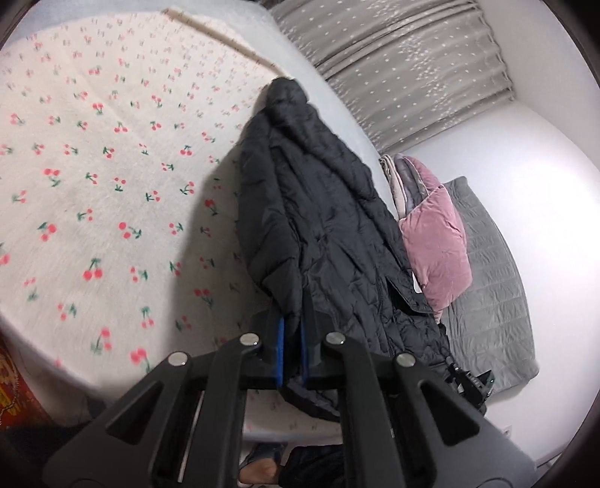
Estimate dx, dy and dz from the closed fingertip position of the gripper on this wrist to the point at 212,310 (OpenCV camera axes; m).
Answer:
(-0.062, 0.022, 0.034)

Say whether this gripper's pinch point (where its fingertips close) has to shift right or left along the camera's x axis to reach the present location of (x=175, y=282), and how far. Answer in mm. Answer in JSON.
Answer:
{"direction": "left", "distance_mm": 85}

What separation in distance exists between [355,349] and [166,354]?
12.3cm

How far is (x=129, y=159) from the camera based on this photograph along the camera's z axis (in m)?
0.146

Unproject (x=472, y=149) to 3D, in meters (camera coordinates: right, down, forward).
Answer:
(2.077, -1.002, 1.883)

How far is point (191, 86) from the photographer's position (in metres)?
0.231

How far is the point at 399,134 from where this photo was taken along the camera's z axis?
8.049 ft

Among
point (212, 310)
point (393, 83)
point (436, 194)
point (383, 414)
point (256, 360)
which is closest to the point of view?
point (383, 414)

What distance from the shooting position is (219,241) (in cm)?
19.7

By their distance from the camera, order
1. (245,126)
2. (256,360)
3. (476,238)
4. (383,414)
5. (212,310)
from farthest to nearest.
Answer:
(476,238) → (245,126) → (212,310) → (256,360) → (383,414)

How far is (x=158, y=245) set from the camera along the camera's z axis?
0.148 metres

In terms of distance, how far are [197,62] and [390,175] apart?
1.503 meters

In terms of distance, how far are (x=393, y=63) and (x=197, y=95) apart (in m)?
2.645

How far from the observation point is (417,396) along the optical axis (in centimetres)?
4.9

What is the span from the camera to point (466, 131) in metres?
2.057

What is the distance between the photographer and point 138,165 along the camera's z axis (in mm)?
151

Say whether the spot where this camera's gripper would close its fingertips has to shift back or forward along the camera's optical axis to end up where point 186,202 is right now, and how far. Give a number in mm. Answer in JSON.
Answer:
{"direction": "forward", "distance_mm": 51}

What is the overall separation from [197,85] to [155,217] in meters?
0.213

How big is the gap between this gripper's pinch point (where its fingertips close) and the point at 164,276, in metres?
0.092

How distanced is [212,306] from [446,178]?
256.3 cm

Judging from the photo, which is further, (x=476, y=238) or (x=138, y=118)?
(x=476, y=238)

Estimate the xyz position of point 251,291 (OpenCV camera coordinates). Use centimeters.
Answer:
(-3.7, 5.0, 20.4)

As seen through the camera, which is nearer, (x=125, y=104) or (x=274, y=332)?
(x=274, y=332)

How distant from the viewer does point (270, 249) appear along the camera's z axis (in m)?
0.132

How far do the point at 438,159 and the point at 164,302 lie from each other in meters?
2.874

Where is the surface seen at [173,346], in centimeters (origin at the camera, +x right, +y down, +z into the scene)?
(-8.1, 7.5, 12.8)

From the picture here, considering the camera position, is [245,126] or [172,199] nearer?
[172,199]
